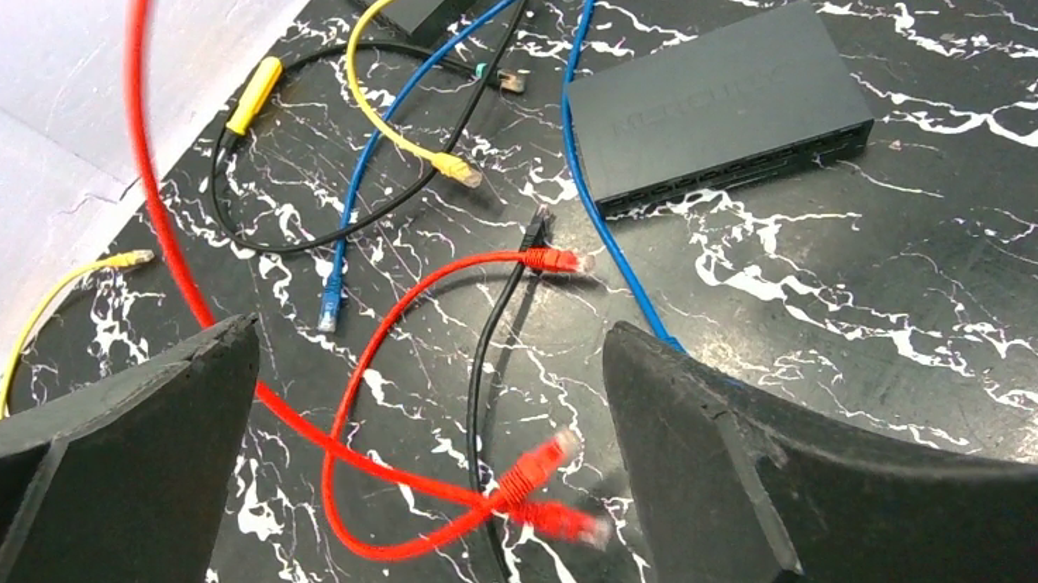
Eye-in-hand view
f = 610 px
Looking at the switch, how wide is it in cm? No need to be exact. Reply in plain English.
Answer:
The width of the switch is 10 cm.
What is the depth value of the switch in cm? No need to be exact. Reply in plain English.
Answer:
The switch appears at a camera distance of 37 cm.
